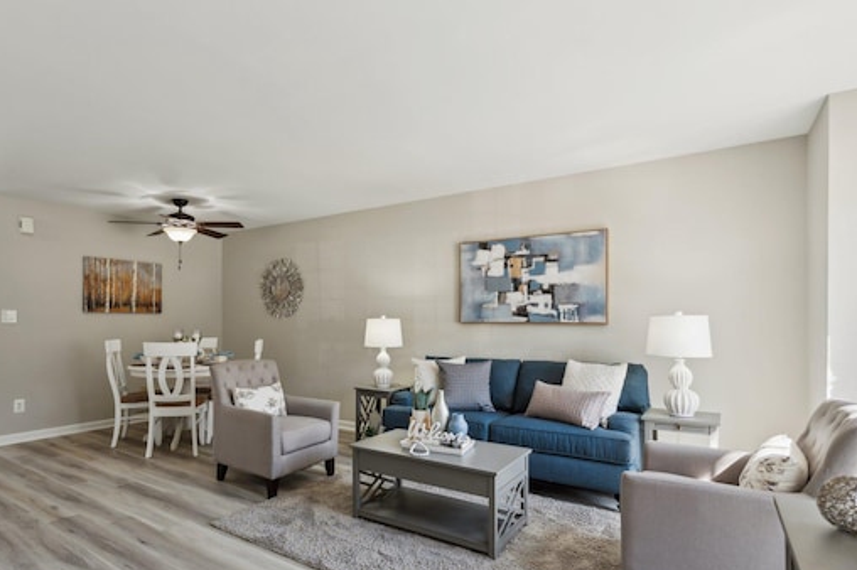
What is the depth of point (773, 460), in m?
1.95
